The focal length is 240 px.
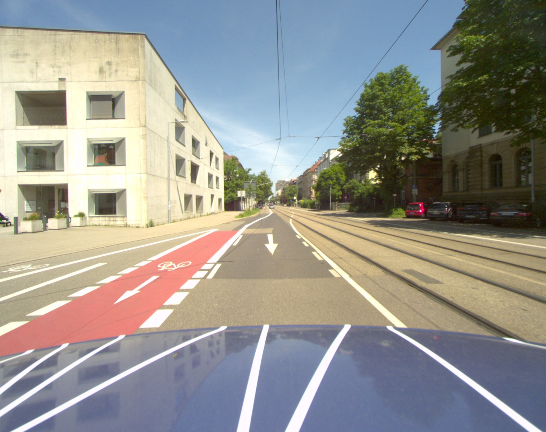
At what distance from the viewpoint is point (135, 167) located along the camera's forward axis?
16388 millimetres

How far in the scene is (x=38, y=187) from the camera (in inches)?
702

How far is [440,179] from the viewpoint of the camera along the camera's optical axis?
3357 cm

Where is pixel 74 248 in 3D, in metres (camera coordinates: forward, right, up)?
(10.02, -8.43, -1.34)

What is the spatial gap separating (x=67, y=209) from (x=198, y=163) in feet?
45.6

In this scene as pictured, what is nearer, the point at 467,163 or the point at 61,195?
the point at 61,195

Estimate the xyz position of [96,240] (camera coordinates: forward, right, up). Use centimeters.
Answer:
(1196, -895, -120)

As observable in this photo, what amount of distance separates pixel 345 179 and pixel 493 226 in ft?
124

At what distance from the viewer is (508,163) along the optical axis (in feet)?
64.8

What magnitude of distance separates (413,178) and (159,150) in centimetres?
3204

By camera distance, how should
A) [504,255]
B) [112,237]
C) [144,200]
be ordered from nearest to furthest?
1. [504,255]
2. [112,237]
3. [144,200]

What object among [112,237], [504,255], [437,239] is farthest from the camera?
[112,237]

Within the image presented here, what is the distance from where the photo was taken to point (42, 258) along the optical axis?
26.7 ft

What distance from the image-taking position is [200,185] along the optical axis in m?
29.8

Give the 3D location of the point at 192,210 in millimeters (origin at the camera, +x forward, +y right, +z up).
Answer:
(26855, -9115, 708)

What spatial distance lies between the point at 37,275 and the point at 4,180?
55.1 feet

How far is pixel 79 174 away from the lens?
16341mm

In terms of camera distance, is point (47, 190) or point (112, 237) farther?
point (47, 190)

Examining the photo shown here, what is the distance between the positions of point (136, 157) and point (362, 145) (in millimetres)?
23552

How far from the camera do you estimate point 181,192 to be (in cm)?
2311

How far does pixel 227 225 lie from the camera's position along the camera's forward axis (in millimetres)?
20184

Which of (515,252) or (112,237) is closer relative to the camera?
(515,252)

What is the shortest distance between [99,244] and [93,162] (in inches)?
364
